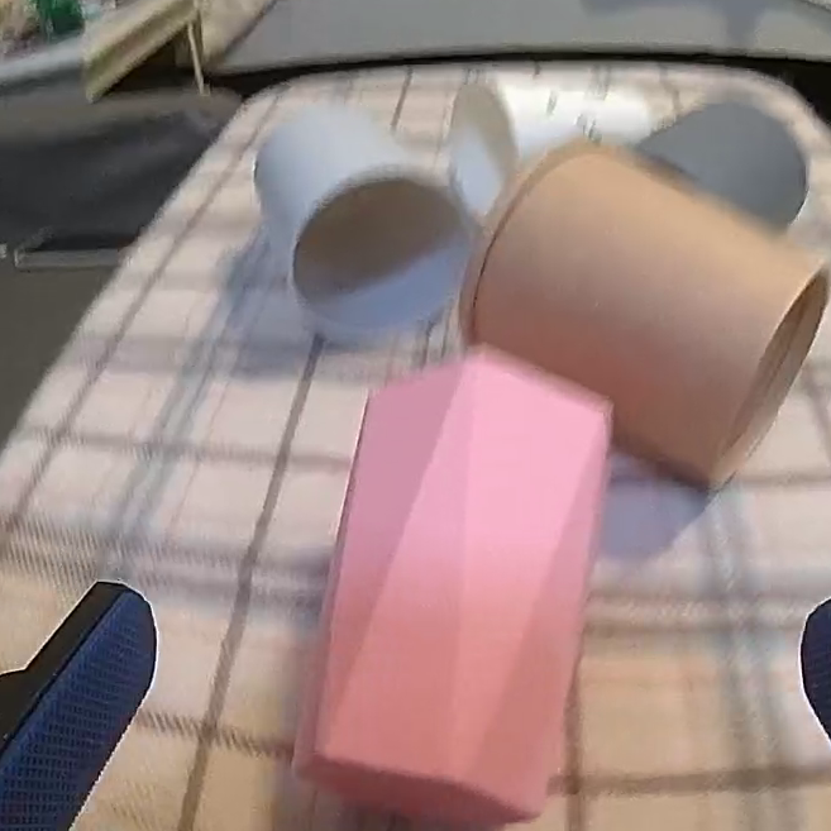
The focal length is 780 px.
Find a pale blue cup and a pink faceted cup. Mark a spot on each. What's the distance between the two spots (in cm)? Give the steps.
Pale blue cup: at (357, 240), depth ~ 30.8 cm
Pink faceted cup: at (464, 595), depth ~ 15.0 cm
Offset across the image ~ 10.6 cm
Depth offset = 30.8 - 15.0 = 15.8 cm
Straight-line distance = sqrt(offset across the image**2 + depth offset**2) = sqrt(10.6**2 + 15.8**2) = 19.0 cm
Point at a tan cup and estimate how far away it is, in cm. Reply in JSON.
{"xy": [648, 304], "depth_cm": 20.4}
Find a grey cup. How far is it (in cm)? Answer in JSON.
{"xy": [736, 158], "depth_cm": 28.5}
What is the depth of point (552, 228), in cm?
21.9
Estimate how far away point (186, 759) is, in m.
0.17
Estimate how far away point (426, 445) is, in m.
0.17
